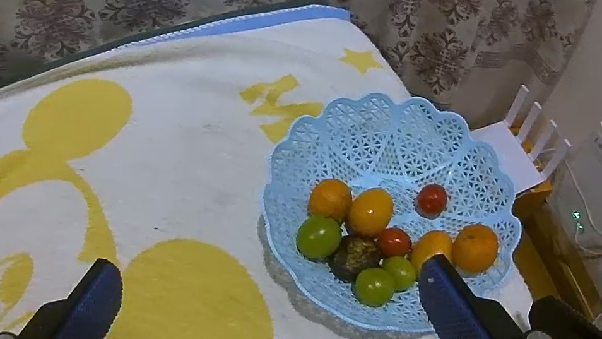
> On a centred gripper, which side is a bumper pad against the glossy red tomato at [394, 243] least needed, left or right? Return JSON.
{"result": "left"}
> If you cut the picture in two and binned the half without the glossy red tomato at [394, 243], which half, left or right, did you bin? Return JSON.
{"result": "left"}
